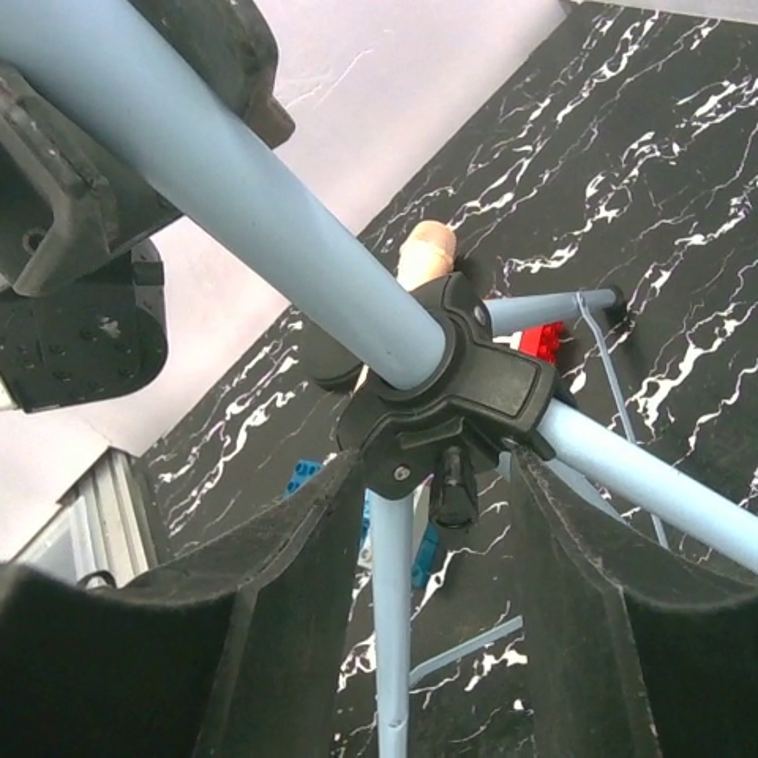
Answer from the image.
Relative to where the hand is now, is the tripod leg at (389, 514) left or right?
Left
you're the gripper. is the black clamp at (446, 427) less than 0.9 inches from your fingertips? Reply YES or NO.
YES
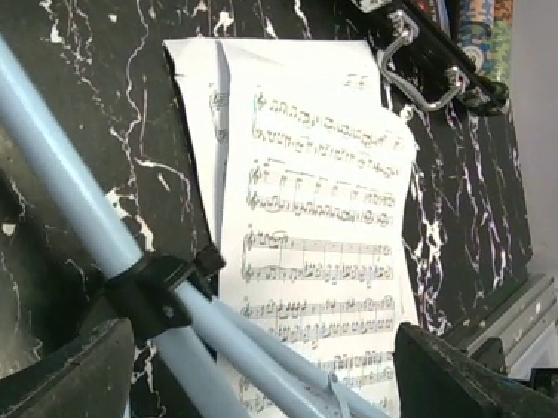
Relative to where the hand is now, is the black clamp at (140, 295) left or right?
Left
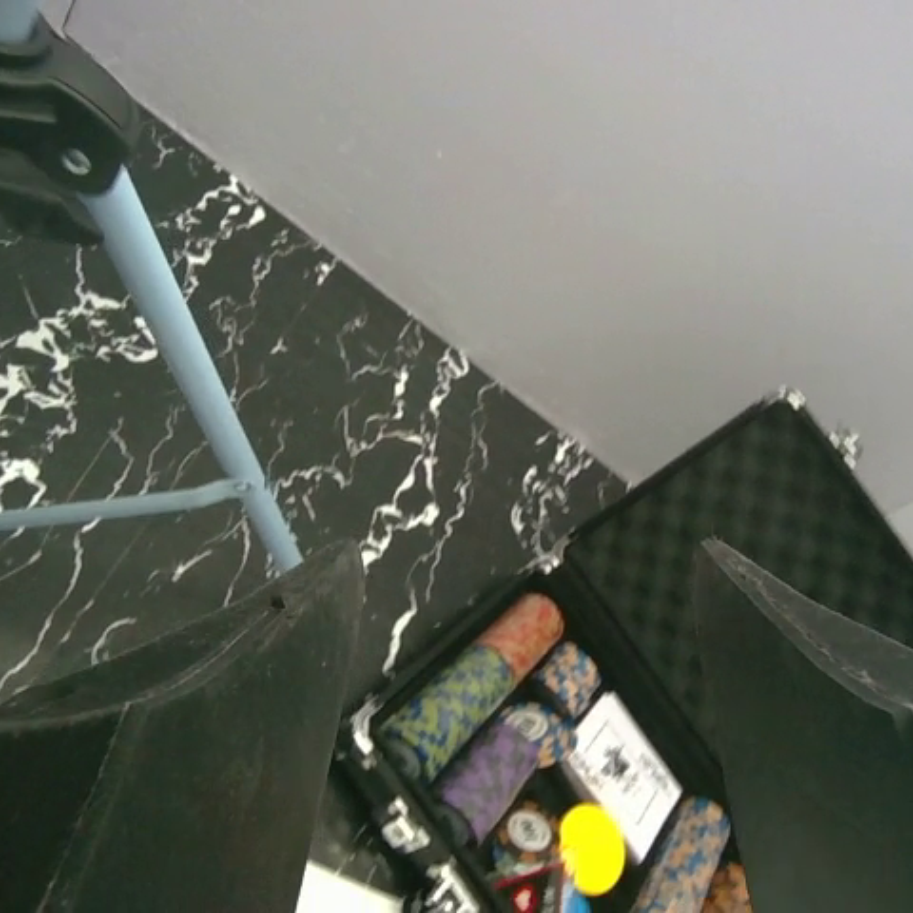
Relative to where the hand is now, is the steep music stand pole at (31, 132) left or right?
Left
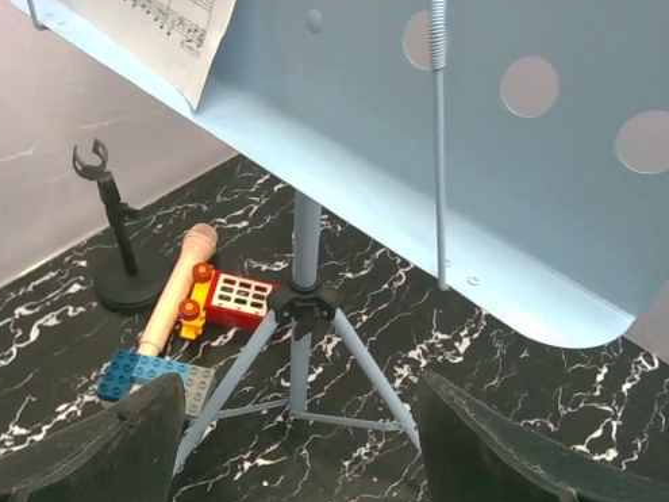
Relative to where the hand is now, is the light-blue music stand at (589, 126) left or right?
Right
